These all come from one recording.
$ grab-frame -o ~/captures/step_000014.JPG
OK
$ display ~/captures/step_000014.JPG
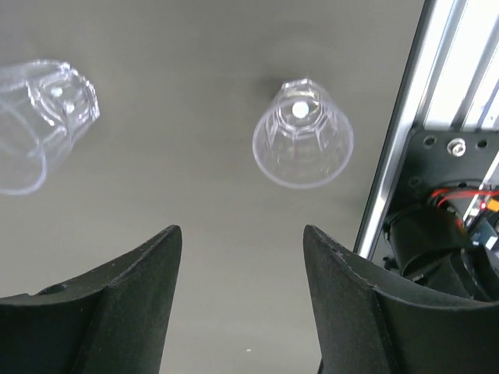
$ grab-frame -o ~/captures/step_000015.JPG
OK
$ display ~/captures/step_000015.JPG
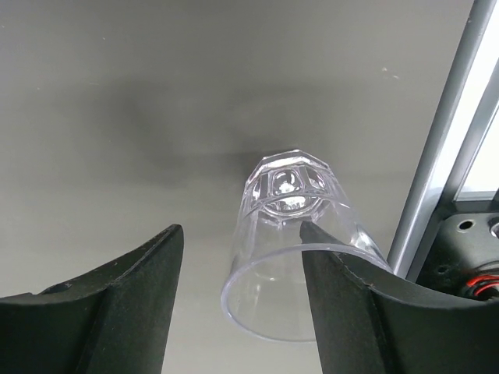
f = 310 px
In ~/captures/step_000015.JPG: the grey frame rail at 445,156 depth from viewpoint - 15.5 cm
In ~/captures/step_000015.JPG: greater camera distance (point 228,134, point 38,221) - point 38,221
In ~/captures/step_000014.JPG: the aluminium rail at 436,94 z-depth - 23.4 cm
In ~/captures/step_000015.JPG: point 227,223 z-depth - 18.6 cm
